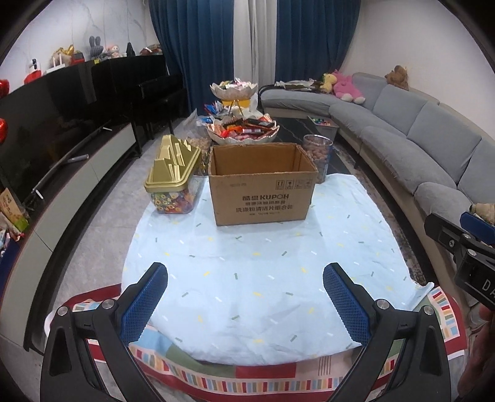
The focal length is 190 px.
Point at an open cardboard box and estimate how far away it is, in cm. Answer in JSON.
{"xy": [261, 189], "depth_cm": 40.1}
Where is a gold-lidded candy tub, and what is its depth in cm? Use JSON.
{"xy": [173, 179], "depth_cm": 44.6}
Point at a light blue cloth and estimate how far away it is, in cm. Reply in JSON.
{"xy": [263, 272], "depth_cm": 38.3}
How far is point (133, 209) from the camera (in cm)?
113.9
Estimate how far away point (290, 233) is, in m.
0.456
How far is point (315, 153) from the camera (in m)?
0.541
